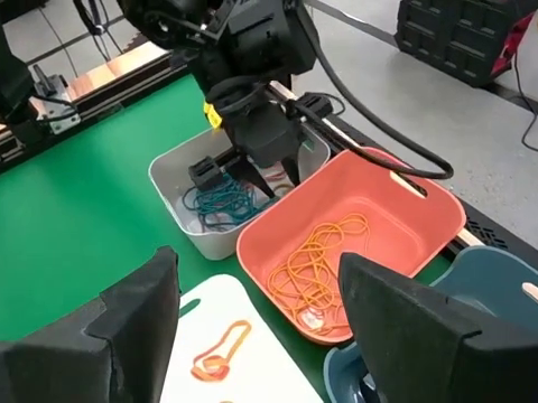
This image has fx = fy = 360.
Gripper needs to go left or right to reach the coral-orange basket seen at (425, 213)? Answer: Easy: right.
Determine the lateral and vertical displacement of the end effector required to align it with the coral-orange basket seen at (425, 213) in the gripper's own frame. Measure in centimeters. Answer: To line the gripper up with the coral-orange basket seen at (425, 213) in its own frame, it should move 20.7 cm right and 9.5 cm down.
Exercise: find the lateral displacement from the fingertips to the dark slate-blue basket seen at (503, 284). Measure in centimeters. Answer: Roughly 24.4 cm right for the dark slate-blue basket seen at (503, 284).
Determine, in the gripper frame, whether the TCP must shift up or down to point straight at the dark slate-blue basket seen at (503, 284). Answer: To aim directly at the dark slate-blue basket seen at (503, 284), the end effector must shift, in its own frame, down.
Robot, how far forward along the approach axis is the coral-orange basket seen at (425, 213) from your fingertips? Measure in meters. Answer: Estimated 0.273 m.
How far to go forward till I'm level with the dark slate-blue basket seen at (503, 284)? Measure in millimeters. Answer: 188 mm forward.
